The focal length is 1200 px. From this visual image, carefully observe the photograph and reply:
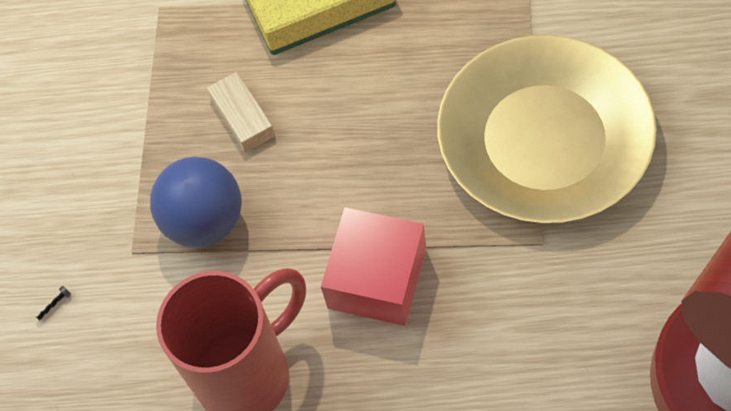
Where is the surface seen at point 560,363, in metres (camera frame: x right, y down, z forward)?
(0.136, 0.110, 0.836)

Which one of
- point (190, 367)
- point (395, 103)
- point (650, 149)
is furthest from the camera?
point (395, 103)

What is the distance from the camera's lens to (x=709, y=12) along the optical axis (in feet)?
3.13

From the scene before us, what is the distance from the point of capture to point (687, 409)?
2.555ft

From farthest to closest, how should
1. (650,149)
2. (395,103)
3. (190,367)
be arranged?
(395,103) → (650,149) → (190,367)

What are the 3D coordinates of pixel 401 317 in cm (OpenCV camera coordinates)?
(2.5, 7.9, 84.2)

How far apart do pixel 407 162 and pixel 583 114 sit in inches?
5.48

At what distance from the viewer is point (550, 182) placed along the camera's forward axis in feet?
2.93

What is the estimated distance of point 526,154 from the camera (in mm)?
905

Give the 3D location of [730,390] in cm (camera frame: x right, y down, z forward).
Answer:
(22.8, 11.6, 74.7)

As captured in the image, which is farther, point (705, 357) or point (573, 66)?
point (573, 66)

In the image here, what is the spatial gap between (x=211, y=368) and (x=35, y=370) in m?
0.20

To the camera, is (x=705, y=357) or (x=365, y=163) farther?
(x=365, y=163)

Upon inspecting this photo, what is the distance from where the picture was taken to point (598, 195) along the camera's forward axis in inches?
34.33

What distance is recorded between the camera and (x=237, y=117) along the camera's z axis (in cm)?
92.6

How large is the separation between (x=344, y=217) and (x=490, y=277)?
11.5 cm

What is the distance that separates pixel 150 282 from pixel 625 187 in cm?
35.6

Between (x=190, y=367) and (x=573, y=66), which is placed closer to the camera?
(x=190, y=367)

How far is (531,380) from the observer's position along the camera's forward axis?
833mm

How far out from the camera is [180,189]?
2.776 feet

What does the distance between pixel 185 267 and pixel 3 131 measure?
0.20 m

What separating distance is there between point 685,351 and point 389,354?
20.3 centimetres

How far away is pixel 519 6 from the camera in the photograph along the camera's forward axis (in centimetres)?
96.9
